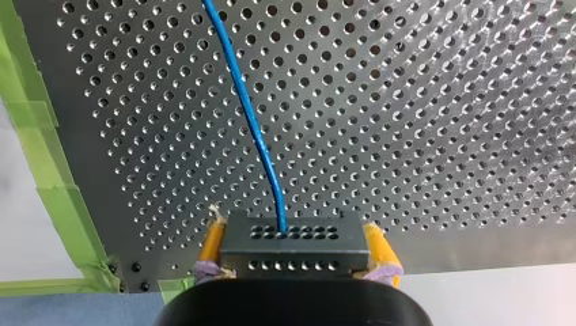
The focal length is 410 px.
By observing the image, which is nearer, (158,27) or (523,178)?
(158,27)

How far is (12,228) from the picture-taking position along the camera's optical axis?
446 mm

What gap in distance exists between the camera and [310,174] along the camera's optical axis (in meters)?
0.402

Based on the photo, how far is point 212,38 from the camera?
1.102 ft

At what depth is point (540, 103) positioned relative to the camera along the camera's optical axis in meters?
0.362

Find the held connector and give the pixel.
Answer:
(292, 247)

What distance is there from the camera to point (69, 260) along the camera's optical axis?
0.470 meters

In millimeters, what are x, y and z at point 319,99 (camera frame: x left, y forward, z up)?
(-27, 361, 66)

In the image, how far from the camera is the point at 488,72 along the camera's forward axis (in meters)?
0.347

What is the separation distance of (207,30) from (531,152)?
31.4 centimetres

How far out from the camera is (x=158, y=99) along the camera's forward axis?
0.364m

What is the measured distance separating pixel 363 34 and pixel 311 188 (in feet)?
0.503

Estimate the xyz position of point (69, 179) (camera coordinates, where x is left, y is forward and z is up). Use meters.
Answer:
(0.219, 0.410, -0.006)

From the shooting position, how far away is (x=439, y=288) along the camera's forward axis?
48.1cm

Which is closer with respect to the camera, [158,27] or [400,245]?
[158,27]

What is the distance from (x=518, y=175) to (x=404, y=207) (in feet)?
0.364

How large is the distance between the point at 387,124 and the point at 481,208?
13.9 cm

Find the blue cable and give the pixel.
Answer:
(245, 107)

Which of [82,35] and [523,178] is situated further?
[523,178]
